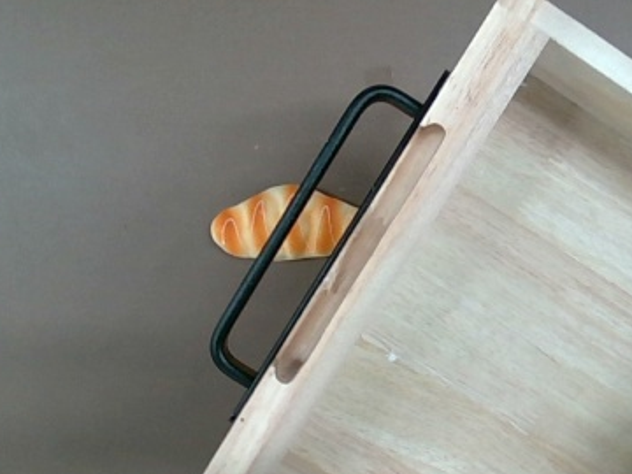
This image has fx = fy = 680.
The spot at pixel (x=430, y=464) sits 402 millimeters from the camera.
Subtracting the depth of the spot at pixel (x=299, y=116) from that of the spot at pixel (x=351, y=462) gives -233 millimeters.
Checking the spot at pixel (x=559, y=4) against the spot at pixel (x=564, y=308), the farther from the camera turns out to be the spot at pixel (x=559, y=4).
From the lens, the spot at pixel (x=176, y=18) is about 640 millimeters away.
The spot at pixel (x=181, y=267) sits 649 millimeters from the camera.
